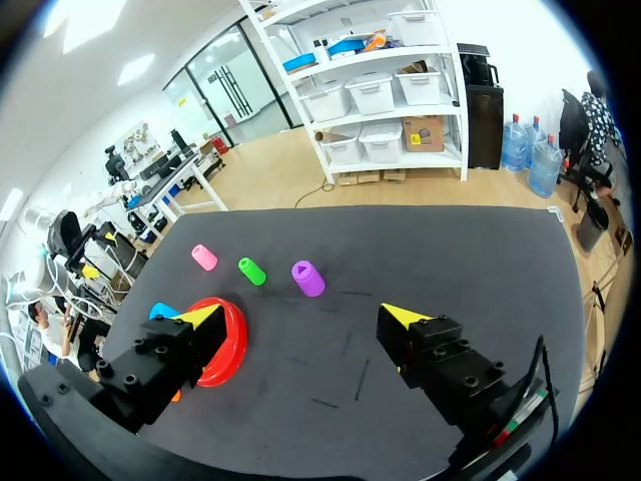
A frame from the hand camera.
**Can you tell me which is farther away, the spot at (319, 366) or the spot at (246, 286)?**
The spot at (246, 286).

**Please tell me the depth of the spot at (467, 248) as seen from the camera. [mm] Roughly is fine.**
253 millimeters.

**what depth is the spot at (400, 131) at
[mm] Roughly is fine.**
1204 millimeters.

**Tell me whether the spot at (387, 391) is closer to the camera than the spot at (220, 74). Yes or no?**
Yes.

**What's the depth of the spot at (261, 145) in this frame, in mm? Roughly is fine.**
3293 millimeters.

